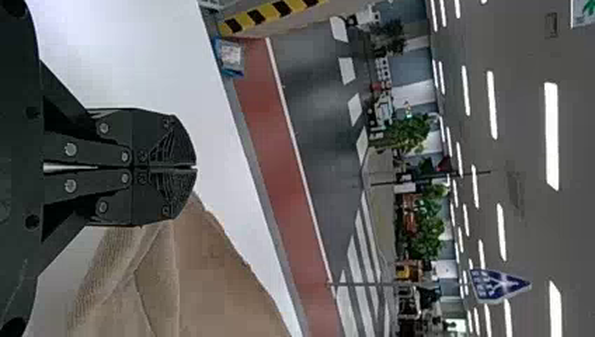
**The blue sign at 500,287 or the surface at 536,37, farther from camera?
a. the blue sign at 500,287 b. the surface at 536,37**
b. the surface at 536,37

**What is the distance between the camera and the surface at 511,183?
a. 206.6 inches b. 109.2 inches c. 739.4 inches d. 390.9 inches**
a. 206.6 inches

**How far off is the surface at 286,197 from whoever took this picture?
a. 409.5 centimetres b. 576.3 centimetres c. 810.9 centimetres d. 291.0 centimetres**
d. 291.0 centimetres

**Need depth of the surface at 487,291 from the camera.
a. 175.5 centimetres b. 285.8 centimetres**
b. 285.8 centimetres

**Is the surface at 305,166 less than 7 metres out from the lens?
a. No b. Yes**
b. Yes

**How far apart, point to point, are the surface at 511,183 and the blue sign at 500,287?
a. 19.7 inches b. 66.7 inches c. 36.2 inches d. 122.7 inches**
d. 122.7 inches

